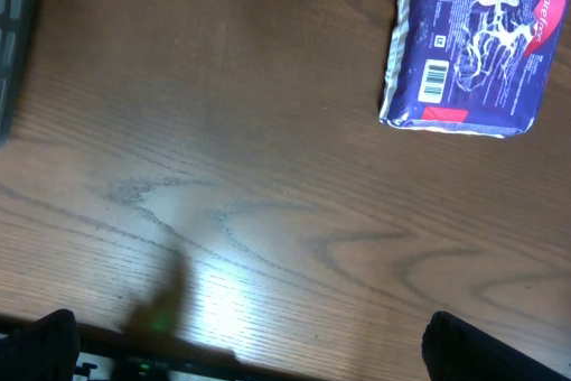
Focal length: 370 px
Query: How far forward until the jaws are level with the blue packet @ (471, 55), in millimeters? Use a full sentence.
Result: Measured along the approach axis, the fingertips are short of the blue packet @ (471, 55) by 253 millimeters.
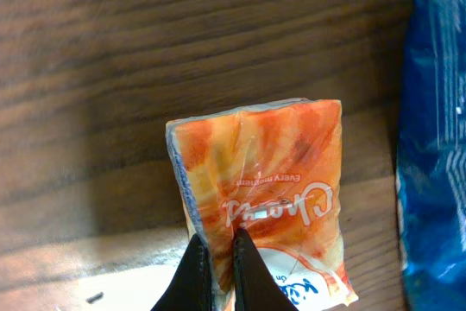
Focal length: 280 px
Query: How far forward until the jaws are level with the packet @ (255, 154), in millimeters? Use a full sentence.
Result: Measured along the approach axis, the fingertips are short of the packet @ (255, 154) by 10 millimeters.
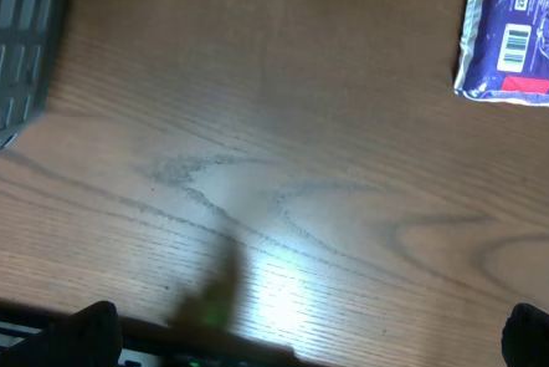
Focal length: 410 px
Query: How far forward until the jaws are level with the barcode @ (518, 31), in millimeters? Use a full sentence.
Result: Measured along the approach axis, the fingertips are short of the barcode @ (518, 31) by 240 millimeters.
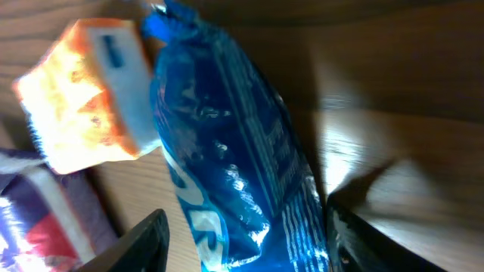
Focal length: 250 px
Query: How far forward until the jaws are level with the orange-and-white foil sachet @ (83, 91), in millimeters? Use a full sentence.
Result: Measured along the approach axis, the fingertips are short of the orange-and-white foil sachet @ (83, 91) by 14 millimeters.
